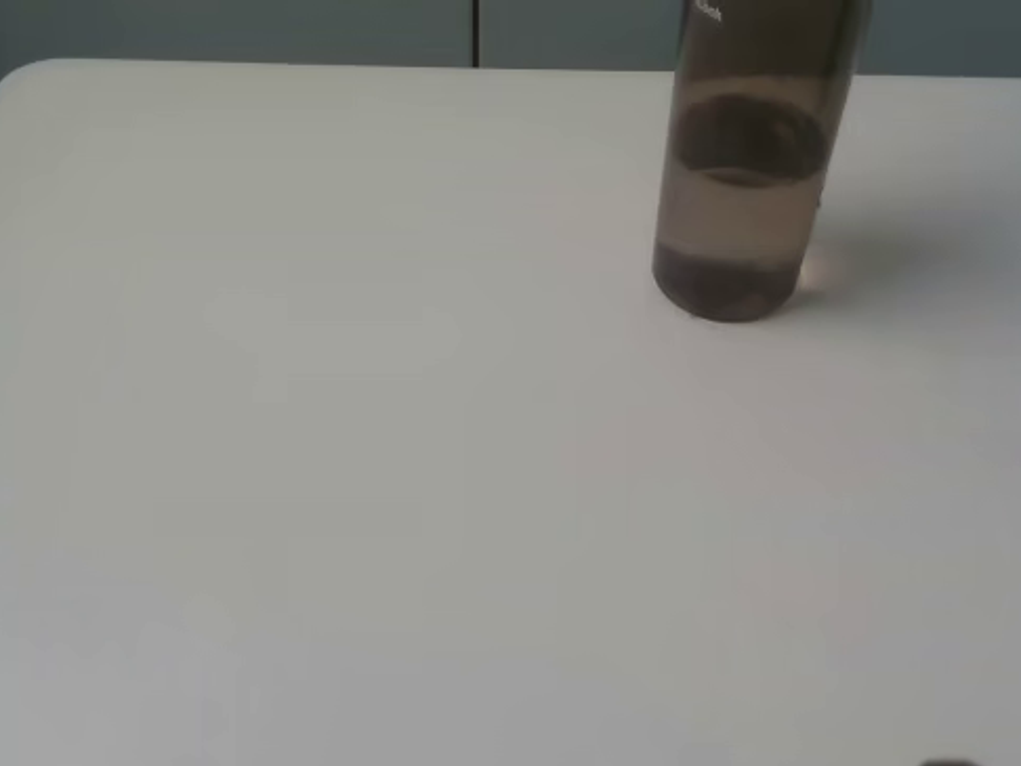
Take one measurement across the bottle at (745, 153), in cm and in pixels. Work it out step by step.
Actual size: about 5.4 cm
Edge pixels: (668, 143), (826, 165)
Size in the image = sqrt((826 - 668)^2 + (165 - 143)^2) = 160 px
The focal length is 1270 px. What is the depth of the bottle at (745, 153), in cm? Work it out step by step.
Depth = focal length * actual size / size in the image = 1270 * 5.4 / 160 = 42.9 cm
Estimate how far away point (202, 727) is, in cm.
35.2
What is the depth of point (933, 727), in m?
0.350
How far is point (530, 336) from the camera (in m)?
0.469
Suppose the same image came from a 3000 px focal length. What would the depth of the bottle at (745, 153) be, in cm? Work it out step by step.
Depth = focal length * actual size / size in the image = 3000 * 5.4 / 160 = 101.3 cm
